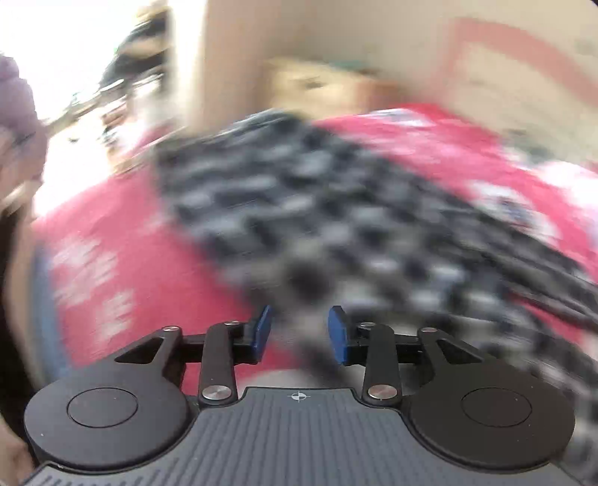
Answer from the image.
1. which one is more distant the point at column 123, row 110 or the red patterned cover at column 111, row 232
point at column 123, row 110
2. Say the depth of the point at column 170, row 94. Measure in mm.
1249
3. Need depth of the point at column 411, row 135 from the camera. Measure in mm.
639
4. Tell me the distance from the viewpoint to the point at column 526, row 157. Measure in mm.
686
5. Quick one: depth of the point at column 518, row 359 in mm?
198
